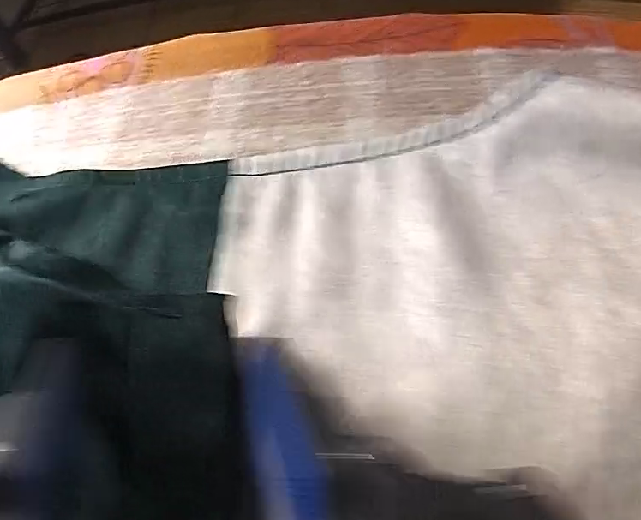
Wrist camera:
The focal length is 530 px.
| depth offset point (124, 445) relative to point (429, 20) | -7.2cm |
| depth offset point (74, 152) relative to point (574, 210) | 3.7cm |
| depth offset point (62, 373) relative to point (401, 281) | -3.9cm |
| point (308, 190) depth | 15.0cm |
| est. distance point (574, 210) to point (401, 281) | 5.5cm |
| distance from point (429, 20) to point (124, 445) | 17.2cm |
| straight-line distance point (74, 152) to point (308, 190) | 9.1cm |
